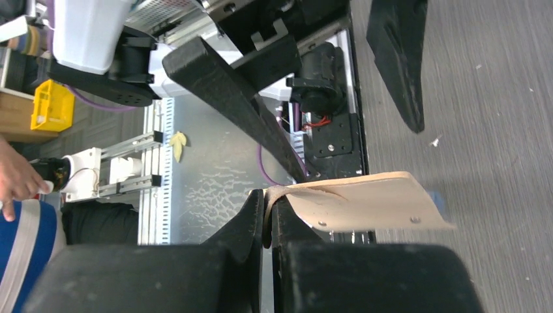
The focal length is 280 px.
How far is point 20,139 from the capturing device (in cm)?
283.0

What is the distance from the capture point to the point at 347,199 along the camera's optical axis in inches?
6.15

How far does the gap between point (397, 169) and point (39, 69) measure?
3815mm

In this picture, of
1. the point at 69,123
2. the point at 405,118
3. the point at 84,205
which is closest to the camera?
the point at 405,118

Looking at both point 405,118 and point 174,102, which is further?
point 174,102

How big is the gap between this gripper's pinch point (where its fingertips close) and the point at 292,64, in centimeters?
9.4

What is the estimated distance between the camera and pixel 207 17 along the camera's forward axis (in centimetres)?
72.5

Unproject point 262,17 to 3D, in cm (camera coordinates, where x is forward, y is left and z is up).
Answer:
(15.3, 0.6, 7.7)

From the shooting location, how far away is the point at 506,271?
0.349m

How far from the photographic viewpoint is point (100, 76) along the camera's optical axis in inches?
13.28

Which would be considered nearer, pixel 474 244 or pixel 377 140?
pixel 474 244

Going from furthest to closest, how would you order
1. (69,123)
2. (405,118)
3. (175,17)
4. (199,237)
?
(69,123)
(175,17)
(199,237)
(405,118)

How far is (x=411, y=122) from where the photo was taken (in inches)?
7.11

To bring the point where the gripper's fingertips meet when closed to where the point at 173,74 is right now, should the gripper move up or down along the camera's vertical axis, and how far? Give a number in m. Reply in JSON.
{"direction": "up", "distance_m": 0.056}

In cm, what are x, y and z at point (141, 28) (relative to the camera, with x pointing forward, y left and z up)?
(82.7, 39.0, 38.9)

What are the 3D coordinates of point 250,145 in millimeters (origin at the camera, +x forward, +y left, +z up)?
(586, 48, 31)

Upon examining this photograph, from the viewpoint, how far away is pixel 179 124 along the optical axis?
71.3 centimetres

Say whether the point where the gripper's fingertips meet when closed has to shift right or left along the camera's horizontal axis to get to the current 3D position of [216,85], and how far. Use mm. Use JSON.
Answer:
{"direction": "left", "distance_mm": 25}

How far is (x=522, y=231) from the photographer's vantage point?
0.347m

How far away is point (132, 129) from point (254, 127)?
2346mm

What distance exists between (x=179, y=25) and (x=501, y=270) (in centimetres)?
86.9

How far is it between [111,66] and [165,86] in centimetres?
6.7

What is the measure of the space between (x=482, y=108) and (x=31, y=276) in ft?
3.500

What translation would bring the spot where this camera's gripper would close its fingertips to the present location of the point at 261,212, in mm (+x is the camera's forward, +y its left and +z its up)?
(-43, 1, -2)

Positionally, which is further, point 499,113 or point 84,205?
point 84,205

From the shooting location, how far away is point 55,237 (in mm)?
803

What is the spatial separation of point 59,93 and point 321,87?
3296 mm
